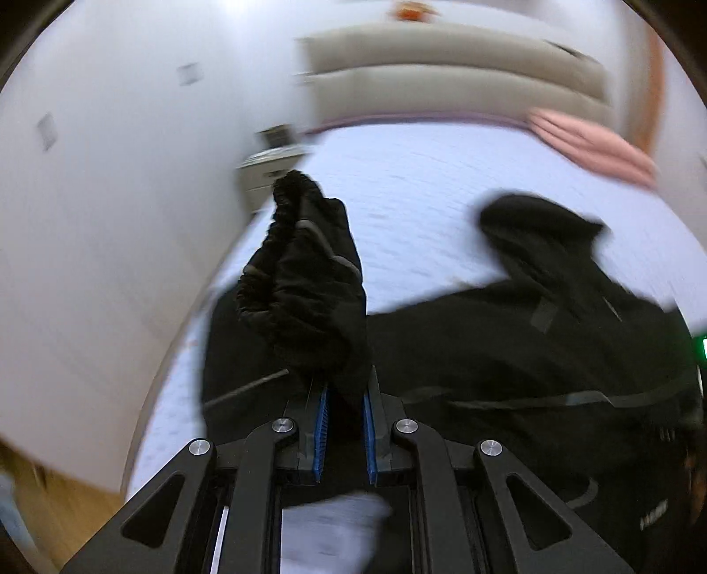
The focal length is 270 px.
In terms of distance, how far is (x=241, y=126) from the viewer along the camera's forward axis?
1.325 meters

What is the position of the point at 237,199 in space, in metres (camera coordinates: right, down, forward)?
(-0.657, -0.589, 1.412)

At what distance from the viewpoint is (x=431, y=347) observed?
0.910 ft

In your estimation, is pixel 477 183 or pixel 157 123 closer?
pixel 477 183

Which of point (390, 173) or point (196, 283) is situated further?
point (196, 283)

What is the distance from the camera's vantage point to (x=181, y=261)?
103.9 centimetres

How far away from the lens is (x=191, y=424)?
24.8 cm

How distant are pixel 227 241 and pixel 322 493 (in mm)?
1431

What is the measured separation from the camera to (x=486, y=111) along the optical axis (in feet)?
3.335

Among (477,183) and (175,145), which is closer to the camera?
(477,183)

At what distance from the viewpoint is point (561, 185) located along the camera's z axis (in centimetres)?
56.4

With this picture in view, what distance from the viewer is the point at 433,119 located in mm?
1101

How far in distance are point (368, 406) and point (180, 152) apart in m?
1.349

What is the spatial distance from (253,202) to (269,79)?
817 mm

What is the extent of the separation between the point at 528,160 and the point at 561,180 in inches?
6.52

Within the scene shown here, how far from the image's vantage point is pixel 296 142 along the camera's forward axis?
1416mm

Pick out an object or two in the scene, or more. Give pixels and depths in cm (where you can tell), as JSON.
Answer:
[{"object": "pink pillow", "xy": [592, 146]}, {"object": "white quilted bedspread", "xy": [420, 177], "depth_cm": 61.4}]

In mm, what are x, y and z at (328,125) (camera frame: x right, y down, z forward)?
(-106, -878, 1159)
